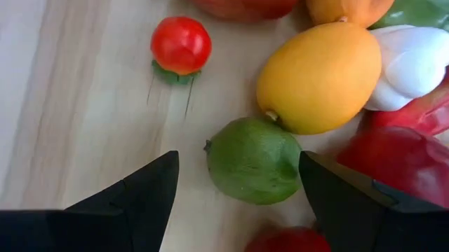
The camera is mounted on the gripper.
Relative to where the gripper currently aims, the red tomato near (x=181, y=44) lies 3.2 cm to the left and 5.3 cm up.
Relative to where the gripper currently aims, the orange fruit near (x=320, y=74) lies 3.5 cm to the right and 4.0 cm up.
Relative to where the gripper currently aims, the green fruit near (x=253, y=150) lies 0.3 cm to the right and 0.7 cm up.
The camera sees the orange fruit near (x=320, y=74) at a depth of 10.7 cm.
